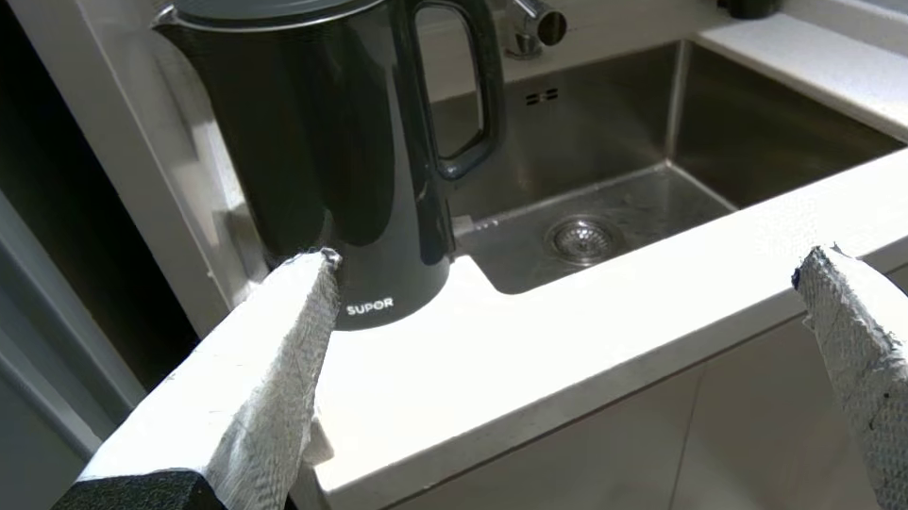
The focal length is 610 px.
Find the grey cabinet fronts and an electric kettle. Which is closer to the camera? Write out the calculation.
Grey cabinet fronts: pixel (571, 482), depth ≈ 52.3 cm
Electric kettle: pixel (336, 132), depth ≈ 35.5 cm
Depths: 35.5 < 52.3
Closer to the camera: electric kettle
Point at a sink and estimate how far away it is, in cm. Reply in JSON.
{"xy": [609, 181], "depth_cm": 98.9}
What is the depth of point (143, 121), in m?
0.236
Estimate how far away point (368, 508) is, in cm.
37.8
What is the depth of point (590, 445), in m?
0.500
